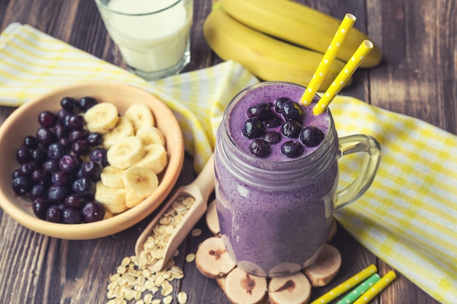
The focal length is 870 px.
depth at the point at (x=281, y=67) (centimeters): 74.3
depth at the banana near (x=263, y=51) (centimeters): 75.1
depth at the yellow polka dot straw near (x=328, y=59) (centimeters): 54.0
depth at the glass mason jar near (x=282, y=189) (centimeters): 56.7
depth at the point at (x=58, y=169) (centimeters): 69.0
